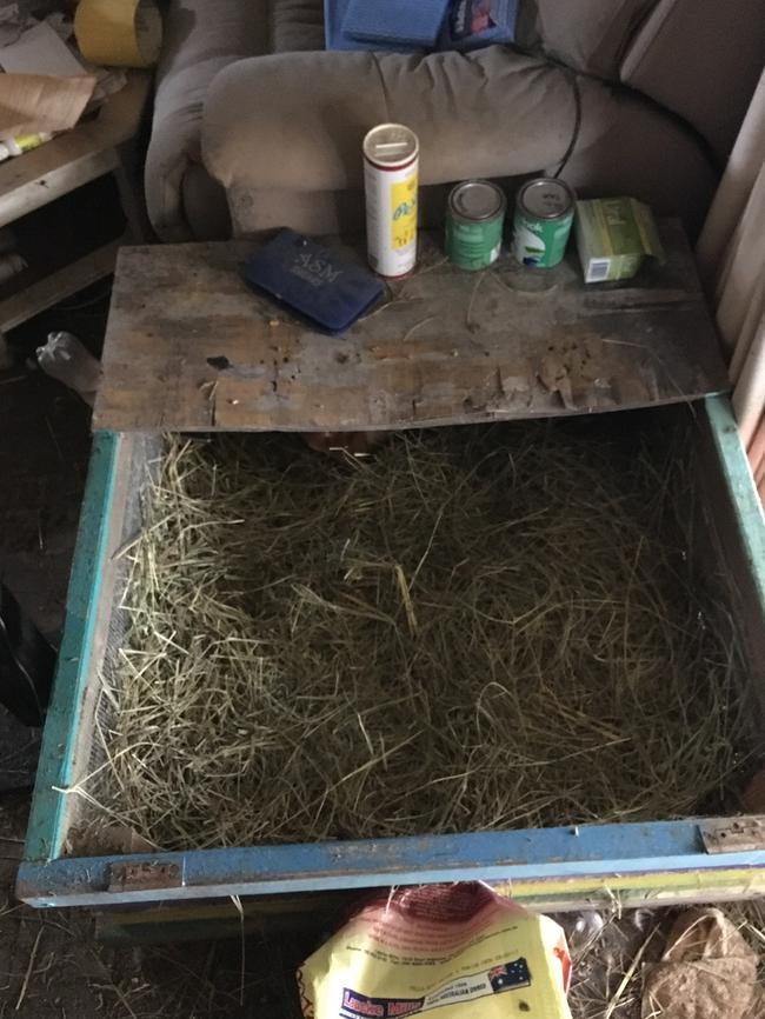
How far away from the viewer does the wooden plank lid located at (x=400, y=347) sit?
A: 1.85 metres
B: 3.25 metres
A: 1.85 metres

Can you tell how far the point at (x=373, y=370) is from the camera?
A: 7.90 metres
B: 3.82 metres
C: 1.84 metres
D: 0.89 metres
C: 1.84 metres

Camera distance of the cylindrical cleaning powder canister located at (x=391, y=198)?
A: 6.64 metres
B: 4.29 metres
C: 1.79 metres
D: 2.77 metres
C: 1.79 metres

Work out whether the point at (x=380, y=810) or the point at (x=117, y=101) is the more distant one.
A: the point at (x=380, y=810)
B: the point at (x=117, y=101)
B: the point at (x=117, y=101)

If I'm looking through this camera, how far away is the green label tin located at (x=474, y=224)?
A: 3.21 metres
B: 1.05 metres
C: 5.62 metres
D: 1.84 metres
D: 1.84 metres

Identify the one closer to the camera: the point at (x=464, y=867) or the blue zippered pouch located at (x=312, y=281).
A: the blue zippered pouch located at (x=312, y=281)
B: the point at (x=464, y=867)
B: the point at (x=464, y=867)

